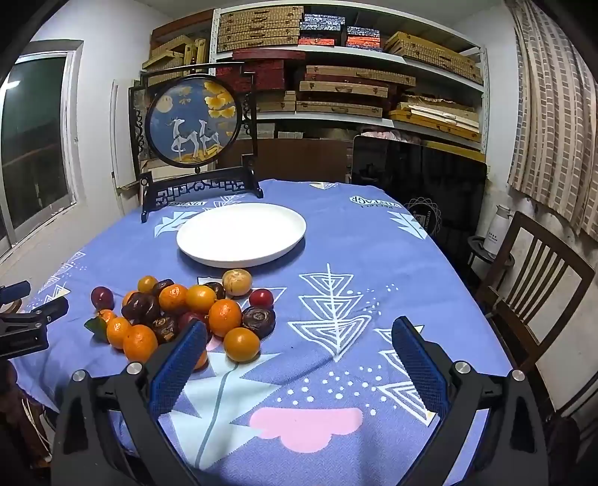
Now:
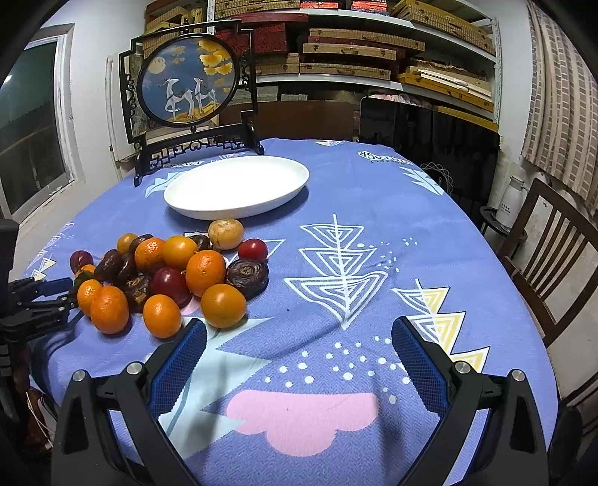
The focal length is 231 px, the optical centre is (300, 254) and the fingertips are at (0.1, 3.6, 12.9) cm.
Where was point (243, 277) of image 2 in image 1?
[256, 321]
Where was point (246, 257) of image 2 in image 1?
[256, 304]
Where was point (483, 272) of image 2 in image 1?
[456, 310]
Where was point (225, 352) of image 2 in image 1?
[247, 380]
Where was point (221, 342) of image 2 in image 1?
[242, 372]
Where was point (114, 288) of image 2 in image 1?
[144, 326]
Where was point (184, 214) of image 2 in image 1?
[197, 260]
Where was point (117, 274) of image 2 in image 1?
[144, 314]
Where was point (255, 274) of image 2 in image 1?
[265, 319]
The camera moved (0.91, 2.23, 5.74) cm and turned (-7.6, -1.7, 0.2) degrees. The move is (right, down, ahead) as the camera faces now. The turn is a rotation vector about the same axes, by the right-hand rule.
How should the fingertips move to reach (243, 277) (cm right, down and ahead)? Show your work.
Match in image 1: (256, 321)
Lens distortion: small
Corrected for the turn = (256, 321) rotated by (7.6, 1.7, -0.2) degrees = (264, 289)
Shift in x = 264 - 243 = 21 px
Pixels from centre = 264 - 300 = -36 px
Depth = (focal length · move right - pixels from centre · move ahead) / shift = (231 · 0.91 - (-36) · 5.74) / 21 = (210.21 - (-206.64)) / 21 = 416.85 / 21 = 19.9 cm
Right of the camera ≈ -5.1 cm
Down from the camera ≈ 2.0 cm
From the fingertips = (right, down, depth) - fingertips = (-5.1, 2.0, 19.9) - (0.1, 3.6, 12.9) = (-5.2, -1.6, 7.0) cm
Between the fingers? no
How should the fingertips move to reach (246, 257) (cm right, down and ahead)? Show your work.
Match in image 1: (256, 304)
Lens distortion: small
Corrected for the turn = (256, 304) rotated by (7.6, 1.7, -0.2) degrees = (264, 273)
Shift in x = 264 - 246 = 18 px
Pixels from centre = 264 - 300 = -36 px
Depth = (focal length · move right - pixels from centre · move ahead) / shift = (231 · 0.91 - (-36) · 5.74) / 18 = (210.21 - (-206.64)) / 18 = 416.85 / 18 = 23.2 cm
Right of the camera ≈ -5.6 cm
Down from the camera ≈ 0.3 cm
From the fingertips = (right, down, depth) - fingertips = (-5.6, 0.3, 23.2) - (0.1, 3.6, 12.9) = (-5.7, -3.3, 10.3) cm
Between the fingers? no
